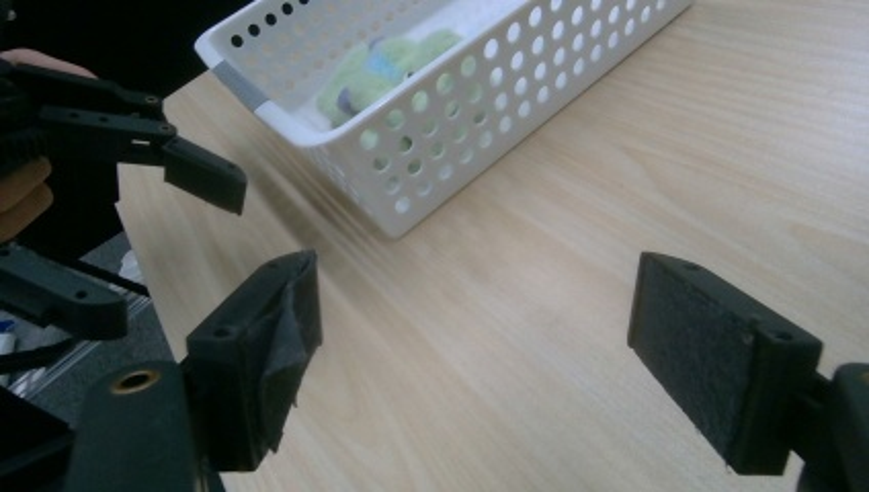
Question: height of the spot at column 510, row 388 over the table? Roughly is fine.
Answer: 0 mm

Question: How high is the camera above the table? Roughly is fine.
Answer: 184 mm

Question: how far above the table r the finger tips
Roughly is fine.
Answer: 90 mm

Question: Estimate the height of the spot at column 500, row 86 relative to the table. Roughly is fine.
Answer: 46 mm

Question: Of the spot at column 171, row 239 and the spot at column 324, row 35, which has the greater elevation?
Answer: the spot at column 324, row 35

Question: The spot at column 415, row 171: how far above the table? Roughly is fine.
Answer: 32 mm

